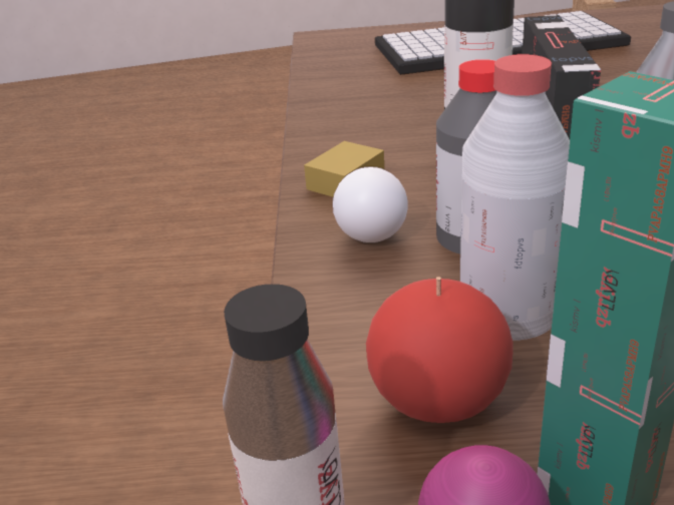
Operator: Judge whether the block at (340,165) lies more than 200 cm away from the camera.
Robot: No.
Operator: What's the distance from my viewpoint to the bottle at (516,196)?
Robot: Approx. 41.4 cm.
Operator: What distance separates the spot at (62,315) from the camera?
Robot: Approx. 188.4 cm.
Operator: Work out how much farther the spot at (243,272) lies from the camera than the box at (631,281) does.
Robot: Approx. 172.5 cm.
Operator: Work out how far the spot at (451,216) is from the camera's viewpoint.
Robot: Approx. 54.3 cm.
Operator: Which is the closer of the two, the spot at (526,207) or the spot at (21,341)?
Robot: The spot at (526,207).
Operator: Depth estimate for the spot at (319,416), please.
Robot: Approx. 28.4 cm.
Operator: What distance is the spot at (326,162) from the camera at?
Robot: Approx. 65.2 cm.
